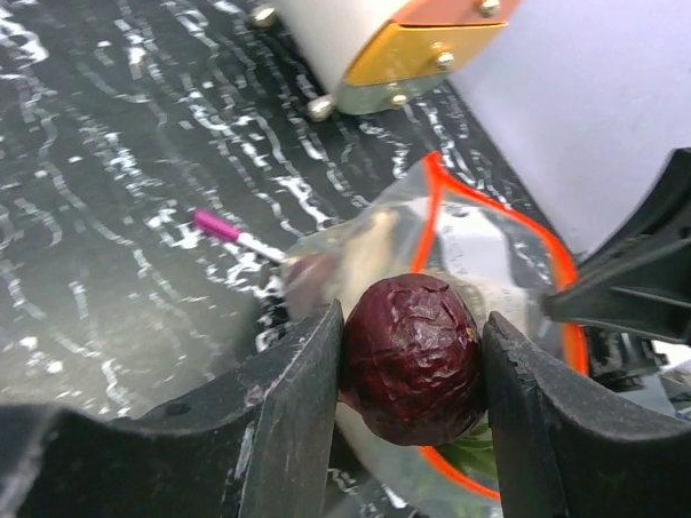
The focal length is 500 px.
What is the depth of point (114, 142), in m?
0.407
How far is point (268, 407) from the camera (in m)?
0.077
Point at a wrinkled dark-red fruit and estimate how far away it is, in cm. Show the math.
Position in the image: (411, 380)
Endpoints: (401, 275), (418, 444)
Size in pixels = sqrt((418 - 401)^2 + (444 - 275)^2) = 170 px
Physical size: about 4.5 cm
Distance from the camera = focal length * physical size / size in pixels = 500 * 4.5 / 170 = 13.2 cm
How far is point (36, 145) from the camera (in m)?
0.367
